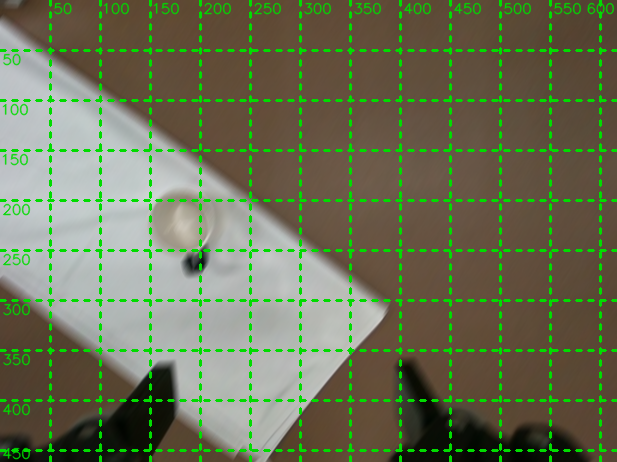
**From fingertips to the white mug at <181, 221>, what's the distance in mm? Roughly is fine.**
362 millimetres.

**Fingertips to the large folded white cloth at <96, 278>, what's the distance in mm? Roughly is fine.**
441 millimetres.

